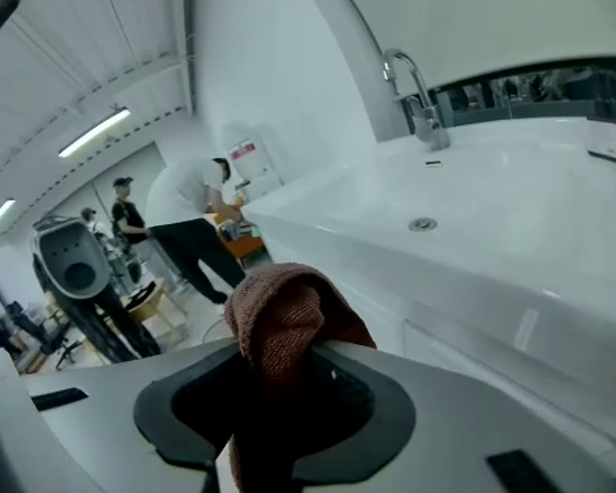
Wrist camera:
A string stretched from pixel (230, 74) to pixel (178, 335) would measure 233 cm.
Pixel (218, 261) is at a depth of 129 cm.
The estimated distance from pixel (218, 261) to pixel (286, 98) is 113 cm.
